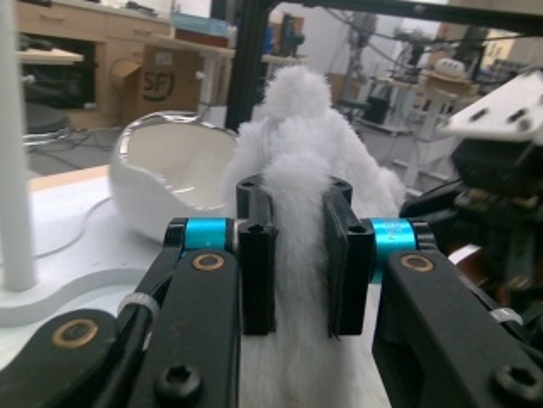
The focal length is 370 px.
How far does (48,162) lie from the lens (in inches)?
77.18

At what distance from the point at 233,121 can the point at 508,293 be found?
4.541ft

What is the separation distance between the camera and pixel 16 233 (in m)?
0.23

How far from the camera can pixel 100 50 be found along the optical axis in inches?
95.62

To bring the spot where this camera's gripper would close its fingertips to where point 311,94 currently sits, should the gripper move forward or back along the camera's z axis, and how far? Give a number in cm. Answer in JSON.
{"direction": "forward", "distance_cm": 3.3}

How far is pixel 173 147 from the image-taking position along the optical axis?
1.188 ft

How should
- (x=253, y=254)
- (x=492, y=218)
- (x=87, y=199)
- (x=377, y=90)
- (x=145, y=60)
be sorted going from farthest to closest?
(x=377, y=90) → (x=145, y=60) → (x=87, y=199) → (x=492, y=218) → (x=253, y=254)

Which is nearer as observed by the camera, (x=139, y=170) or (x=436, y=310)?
(x=436, y=310)

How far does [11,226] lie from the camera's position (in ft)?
0.75

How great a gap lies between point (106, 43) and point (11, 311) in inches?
104.40

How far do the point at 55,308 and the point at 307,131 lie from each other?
0.23 metres

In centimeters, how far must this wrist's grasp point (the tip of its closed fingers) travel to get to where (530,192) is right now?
16.7

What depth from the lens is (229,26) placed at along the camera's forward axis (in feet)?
7.60

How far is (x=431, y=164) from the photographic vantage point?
9.881 ft

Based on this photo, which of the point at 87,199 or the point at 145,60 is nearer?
the point at 87,199

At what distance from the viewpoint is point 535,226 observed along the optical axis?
212 millimetres

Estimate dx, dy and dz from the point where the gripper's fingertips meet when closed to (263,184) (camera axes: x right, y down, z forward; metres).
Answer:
(-0.008, -0.013, 0.000)

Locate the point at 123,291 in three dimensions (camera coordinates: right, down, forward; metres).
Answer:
(-0.117, 0.069, 0.285)

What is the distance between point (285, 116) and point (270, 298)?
0.262ft

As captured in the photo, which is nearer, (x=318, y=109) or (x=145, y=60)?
(x=318, y=109)

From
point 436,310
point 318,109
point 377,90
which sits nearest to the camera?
point 436,310

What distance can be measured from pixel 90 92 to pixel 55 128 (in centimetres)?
171.5

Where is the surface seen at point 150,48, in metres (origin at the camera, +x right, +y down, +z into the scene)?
(-0.800, -1.022, 2.388)

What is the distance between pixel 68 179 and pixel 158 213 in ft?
0.77

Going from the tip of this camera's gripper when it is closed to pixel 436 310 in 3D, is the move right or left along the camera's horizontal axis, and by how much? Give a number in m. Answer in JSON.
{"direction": "right", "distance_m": 0.022}

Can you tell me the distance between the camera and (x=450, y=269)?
7.2 centimetres

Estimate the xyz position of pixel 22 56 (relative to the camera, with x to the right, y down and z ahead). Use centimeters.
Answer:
(-89.7, -53.0, 128.6)
